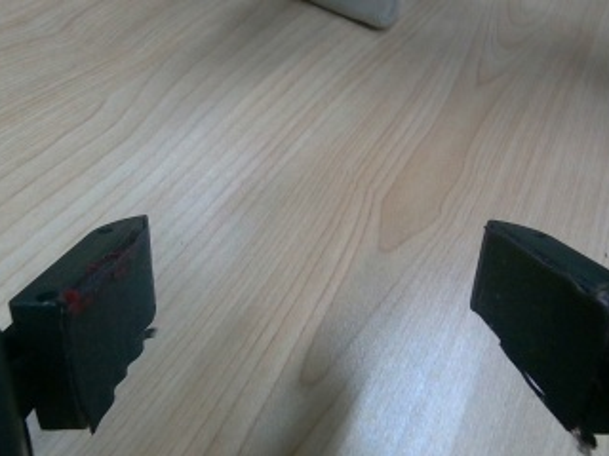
[request] What's the distance to point <347, 399> from the camera position?
[reply] Roughly 5.0 inches.
[request] How far is point <339, 200> from me, looking through this camera?
[reply] Roughly 6.6 inches.
[request] Taking depth into account, what's the distance between point <326, 437> and point <347, 399>?
[reply] Roughly 0.5 inches.
[request] How far does point <577, 280> lie from the point of view of this shot?
[reply] Roughly 2.8 inches.
